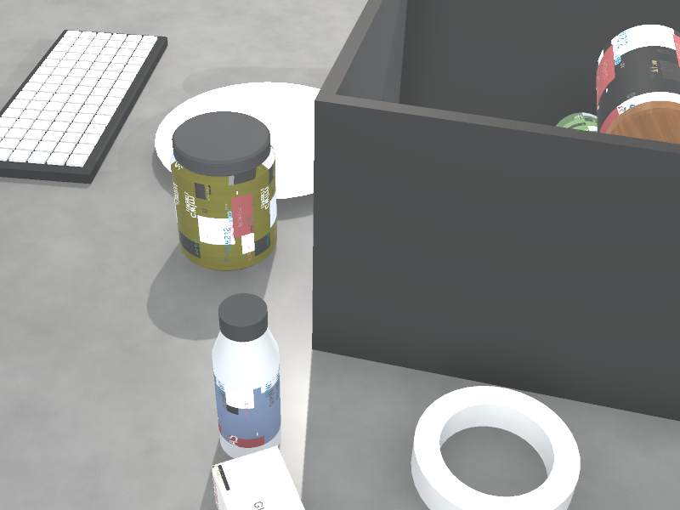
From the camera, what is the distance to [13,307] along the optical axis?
0.698m

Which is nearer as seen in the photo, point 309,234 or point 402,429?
point 402,429

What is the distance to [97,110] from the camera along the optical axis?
2.996 feet

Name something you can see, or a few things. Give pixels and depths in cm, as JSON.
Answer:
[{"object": "bottle", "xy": [246, 376], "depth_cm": 53.4}]

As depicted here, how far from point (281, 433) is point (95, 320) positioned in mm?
190

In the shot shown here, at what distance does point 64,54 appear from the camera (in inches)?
39.59

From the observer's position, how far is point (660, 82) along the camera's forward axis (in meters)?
0.587

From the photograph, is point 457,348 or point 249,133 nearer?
point 457,348

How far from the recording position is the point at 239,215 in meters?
0.698

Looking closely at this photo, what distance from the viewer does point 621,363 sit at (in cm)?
60.5

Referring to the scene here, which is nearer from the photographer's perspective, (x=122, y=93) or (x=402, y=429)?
(x=402, y=429)

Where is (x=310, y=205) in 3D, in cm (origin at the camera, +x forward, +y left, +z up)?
(81.7, 2.8, 4.7)

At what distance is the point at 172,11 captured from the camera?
3.749 ft

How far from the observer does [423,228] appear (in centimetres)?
57.2

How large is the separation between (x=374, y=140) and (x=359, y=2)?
0.698 m

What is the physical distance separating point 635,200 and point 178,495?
0.346 meters

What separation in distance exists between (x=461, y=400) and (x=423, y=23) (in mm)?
367

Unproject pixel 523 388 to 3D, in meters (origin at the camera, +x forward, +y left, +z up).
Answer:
(0.643, -0.137, -0.100)
